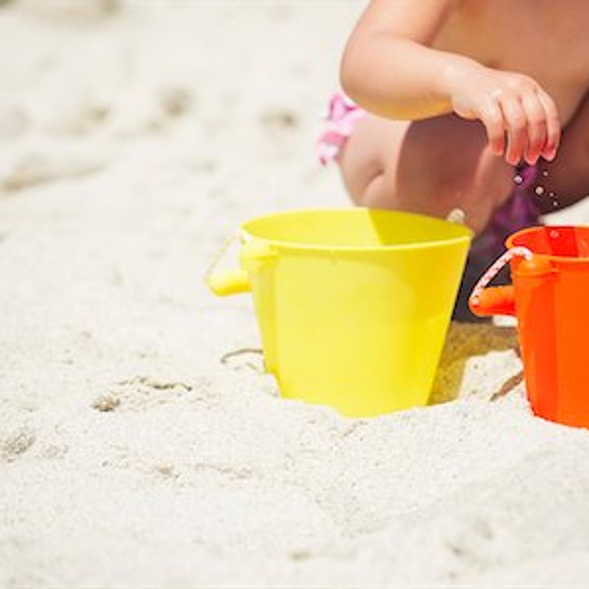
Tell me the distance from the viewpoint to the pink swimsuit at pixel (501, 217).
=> Approximately 157.4 cm.
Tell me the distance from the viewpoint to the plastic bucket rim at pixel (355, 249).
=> Approximately 126.6 cm.
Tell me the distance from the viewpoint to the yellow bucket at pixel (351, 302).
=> Approximately 128.9 cm.
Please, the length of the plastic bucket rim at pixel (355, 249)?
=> Approximately 16.7 cm.
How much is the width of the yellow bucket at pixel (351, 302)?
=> Approximately 17.7 cm.
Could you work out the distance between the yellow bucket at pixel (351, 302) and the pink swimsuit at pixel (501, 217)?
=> Approximately 32.3 cm.
